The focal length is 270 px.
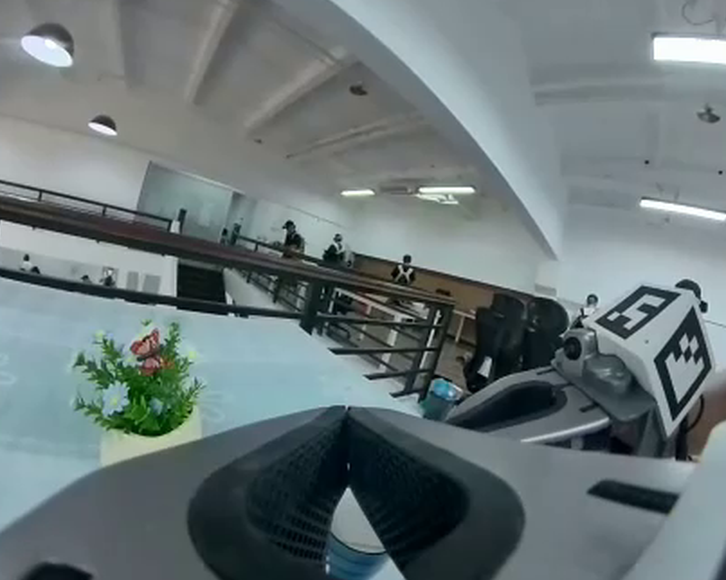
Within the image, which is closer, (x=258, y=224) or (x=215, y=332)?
(x=215, y=332)

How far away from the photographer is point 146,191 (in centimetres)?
491.7

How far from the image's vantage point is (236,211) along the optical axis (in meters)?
5.580

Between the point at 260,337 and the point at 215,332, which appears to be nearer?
the point at 215,332

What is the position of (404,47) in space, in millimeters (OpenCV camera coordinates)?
(244, -1310, 1163)

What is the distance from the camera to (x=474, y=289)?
17.415ft

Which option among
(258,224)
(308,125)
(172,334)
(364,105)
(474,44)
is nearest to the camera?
(172,334)

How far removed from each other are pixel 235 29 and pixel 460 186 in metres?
4.404

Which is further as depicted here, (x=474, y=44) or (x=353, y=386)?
(x=474, y=44)

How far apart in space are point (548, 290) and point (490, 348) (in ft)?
11.033

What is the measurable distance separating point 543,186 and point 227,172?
6200 mm

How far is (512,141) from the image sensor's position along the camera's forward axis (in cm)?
222.8

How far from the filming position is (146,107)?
3972mm

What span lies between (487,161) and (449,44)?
94.9cm

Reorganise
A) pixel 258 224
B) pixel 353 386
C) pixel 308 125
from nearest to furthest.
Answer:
pixel 353 386 → pixel 308 125 → pixel 258 224

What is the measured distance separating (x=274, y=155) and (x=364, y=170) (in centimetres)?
219.0

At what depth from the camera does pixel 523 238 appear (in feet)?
15.709

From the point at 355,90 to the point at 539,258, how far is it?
13.992 ft

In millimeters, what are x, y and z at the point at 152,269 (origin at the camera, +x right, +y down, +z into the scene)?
(-4509, -401, 4898)

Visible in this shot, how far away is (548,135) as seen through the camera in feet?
9.588

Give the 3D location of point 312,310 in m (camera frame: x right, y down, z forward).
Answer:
(-0.238, 0.100, 1.273)

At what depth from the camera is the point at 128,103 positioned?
369.8 cm

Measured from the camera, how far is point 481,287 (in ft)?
17.168
